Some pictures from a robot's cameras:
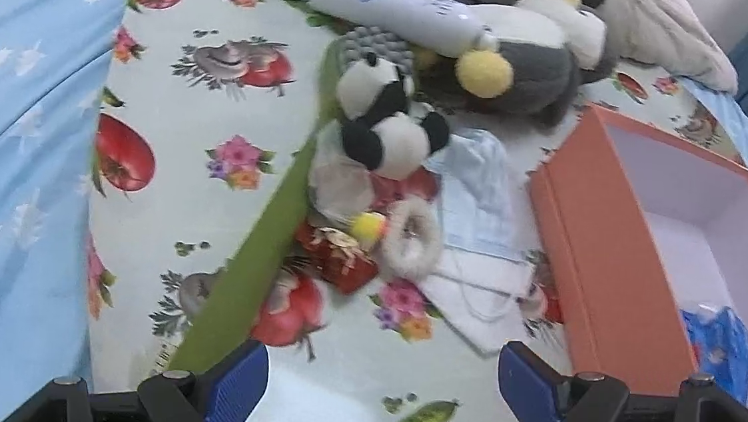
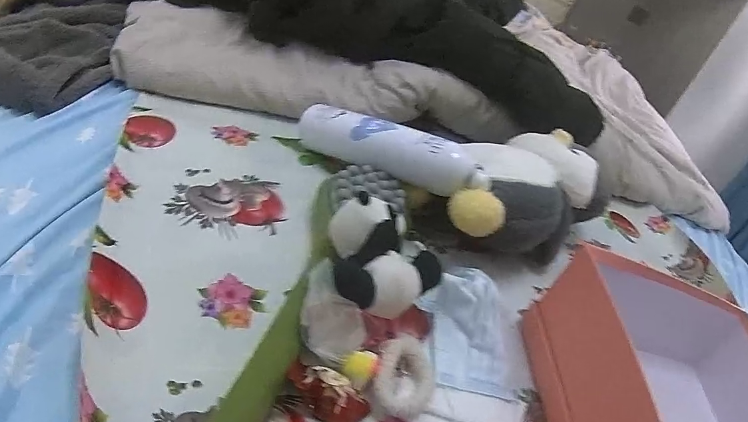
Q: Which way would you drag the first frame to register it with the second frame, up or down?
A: down
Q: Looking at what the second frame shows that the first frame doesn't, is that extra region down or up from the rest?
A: up
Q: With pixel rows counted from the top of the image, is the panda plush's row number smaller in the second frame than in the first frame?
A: no
